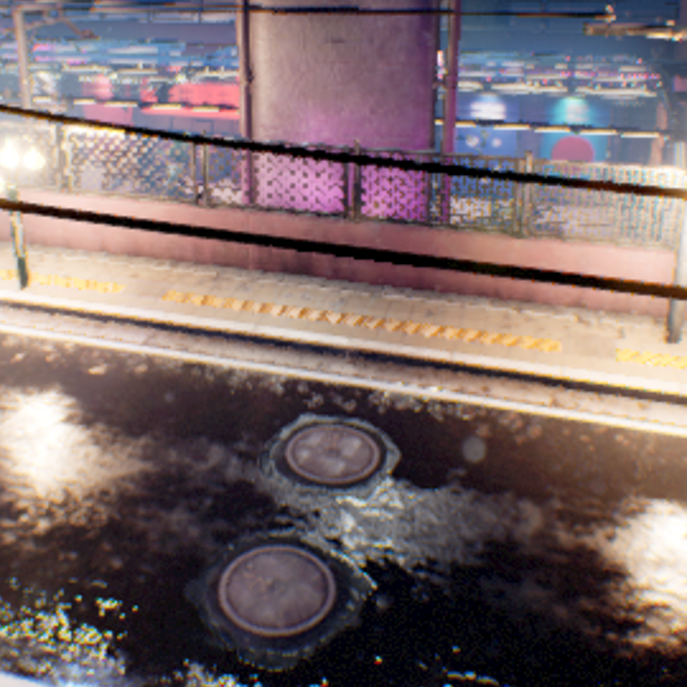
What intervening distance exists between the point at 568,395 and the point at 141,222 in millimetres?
8776

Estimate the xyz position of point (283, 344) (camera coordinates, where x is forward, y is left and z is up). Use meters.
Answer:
(11.51, 0.87, 0.06)

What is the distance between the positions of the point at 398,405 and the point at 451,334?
5.60 ft

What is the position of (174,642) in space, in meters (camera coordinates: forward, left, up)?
(7.23, 1.44, -2.41)

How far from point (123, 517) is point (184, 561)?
91 cm

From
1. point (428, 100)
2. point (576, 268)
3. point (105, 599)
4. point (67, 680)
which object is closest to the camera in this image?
point (67, 680)

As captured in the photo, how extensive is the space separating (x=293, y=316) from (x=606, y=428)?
4.44 metres

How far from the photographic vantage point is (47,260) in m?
13.6

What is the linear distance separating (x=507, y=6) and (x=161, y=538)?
1517 inches

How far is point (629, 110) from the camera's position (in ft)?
99.1

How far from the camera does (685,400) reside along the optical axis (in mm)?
10513

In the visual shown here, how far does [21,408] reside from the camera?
1011 cm

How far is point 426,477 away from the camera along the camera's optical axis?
923 cm

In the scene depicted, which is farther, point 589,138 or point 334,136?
point 589,138

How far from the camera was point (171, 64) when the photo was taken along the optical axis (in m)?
35.7

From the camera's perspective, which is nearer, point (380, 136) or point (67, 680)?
point (67, 680)

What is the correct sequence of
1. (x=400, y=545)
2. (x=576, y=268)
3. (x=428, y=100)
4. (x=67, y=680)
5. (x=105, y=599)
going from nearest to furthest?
(x=67, y=680)
(x=105, y=599)
(x=400, y=545)
(x=576, y=268)
(x=428, y=100)

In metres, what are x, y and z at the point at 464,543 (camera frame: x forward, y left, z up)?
(8.39, -1.12, -1.83)

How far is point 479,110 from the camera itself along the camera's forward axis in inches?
1322

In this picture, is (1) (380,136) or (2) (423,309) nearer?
(2) (423,309)

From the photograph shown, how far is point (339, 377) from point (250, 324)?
5.45ft

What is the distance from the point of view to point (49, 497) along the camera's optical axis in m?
8.71

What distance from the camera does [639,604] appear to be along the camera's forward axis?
7.82 meters
